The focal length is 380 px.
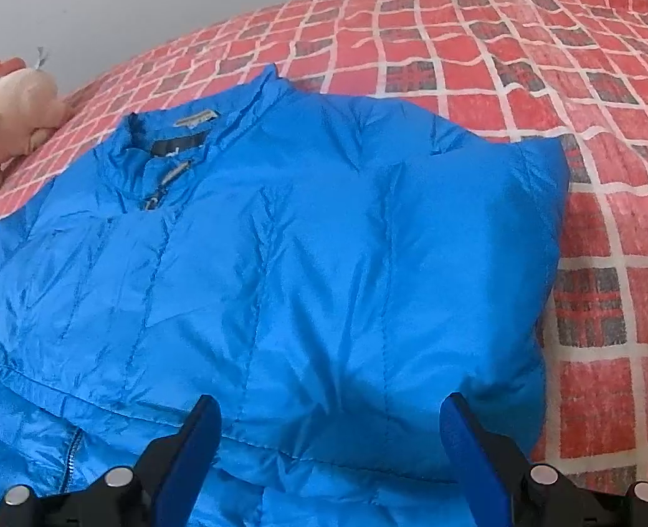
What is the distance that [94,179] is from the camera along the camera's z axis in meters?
0.293

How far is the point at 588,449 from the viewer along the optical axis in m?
0.119

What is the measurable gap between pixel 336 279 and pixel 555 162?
0.118m

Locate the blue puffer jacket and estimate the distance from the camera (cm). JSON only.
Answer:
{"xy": [268, 274], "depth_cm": 18.4}

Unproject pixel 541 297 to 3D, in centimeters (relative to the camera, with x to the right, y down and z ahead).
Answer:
(8.3, 1.1, 12.8)

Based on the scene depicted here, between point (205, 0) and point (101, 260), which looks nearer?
point (101, 260)

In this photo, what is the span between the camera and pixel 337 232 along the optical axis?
0.187 meters

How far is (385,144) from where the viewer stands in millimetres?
218

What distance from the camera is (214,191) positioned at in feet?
0.791

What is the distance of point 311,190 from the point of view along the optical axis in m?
0.213

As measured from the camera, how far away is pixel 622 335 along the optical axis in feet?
0.456

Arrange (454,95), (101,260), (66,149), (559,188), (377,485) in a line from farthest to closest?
(66,149)
(454,95)
(101,260)
(559,188)
(377,485)

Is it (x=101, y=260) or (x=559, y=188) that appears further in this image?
(x=101, y=260)

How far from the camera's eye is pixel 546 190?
14.3cm

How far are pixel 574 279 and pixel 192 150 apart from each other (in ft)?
0.883

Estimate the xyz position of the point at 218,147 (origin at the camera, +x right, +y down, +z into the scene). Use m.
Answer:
(-0.077, -0.086, 0.265)

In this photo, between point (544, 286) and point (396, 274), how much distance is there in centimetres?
6.1

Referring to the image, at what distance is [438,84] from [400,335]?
216mm
